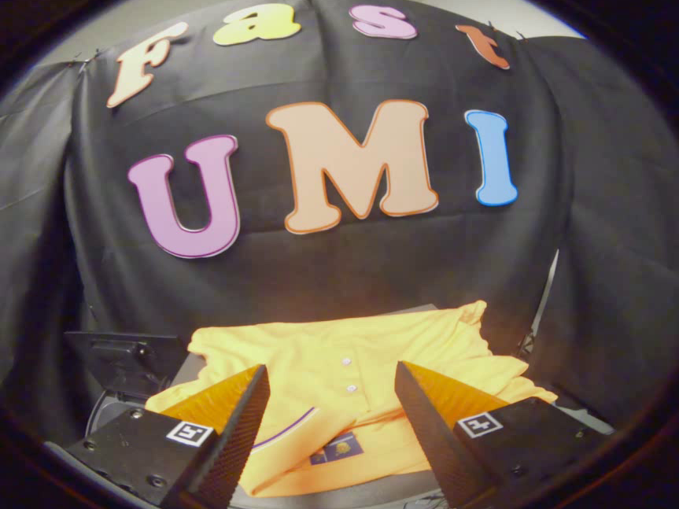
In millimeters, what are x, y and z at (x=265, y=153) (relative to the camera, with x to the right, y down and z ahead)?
(-155, -245, 492)

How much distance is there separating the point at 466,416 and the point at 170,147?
0.68 m

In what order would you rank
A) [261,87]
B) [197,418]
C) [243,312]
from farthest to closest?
[243,312] → [261,87] → [197,418]

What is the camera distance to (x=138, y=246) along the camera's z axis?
508 millimetres

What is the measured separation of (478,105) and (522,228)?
0.41m

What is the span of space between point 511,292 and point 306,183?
69.6 centimetres

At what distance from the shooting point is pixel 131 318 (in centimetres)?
56.7

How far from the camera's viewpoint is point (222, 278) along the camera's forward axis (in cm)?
57.5

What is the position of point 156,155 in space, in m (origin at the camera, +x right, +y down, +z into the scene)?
(-0.423, -0.271, 0.449)

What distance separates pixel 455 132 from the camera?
508 mm

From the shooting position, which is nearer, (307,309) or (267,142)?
(267,142)

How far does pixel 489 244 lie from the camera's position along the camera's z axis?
0.61 meters

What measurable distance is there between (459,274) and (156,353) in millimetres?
718

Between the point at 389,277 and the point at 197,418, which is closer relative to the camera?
the point at 197,418

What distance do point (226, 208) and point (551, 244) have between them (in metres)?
0.96

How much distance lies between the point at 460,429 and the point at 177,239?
645mm

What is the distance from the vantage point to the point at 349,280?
607mm

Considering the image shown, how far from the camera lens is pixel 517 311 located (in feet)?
2.32

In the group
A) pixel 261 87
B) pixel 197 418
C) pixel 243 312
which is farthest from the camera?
pixel 243 312

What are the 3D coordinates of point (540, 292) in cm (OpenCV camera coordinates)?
(71.1, 14.4, 69.7)

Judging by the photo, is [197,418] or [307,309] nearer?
[197,418]

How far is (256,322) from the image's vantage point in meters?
0.62

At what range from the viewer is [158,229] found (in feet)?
1.68
